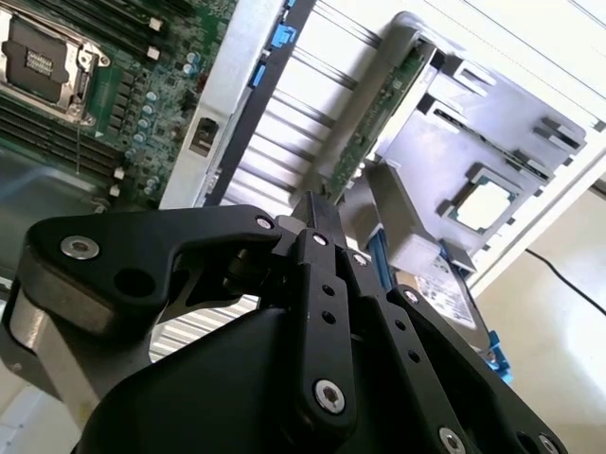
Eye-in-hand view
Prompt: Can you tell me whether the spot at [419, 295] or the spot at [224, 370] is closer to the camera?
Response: spot at [224, 370]

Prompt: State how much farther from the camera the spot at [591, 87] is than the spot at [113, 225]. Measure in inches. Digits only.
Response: 10.1

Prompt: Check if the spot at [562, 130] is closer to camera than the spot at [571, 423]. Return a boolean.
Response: true

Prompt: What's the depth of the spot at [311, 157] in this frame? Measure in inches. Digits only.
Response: 14.7

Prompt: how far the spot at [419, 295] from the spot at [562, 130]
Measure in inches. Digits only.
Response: 11.8

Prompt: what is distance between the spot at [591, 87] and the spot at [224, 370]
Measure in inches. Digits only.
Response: 16.3

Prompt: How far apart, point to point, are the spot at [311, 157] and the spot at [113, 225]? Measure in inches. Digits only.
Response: 12.0

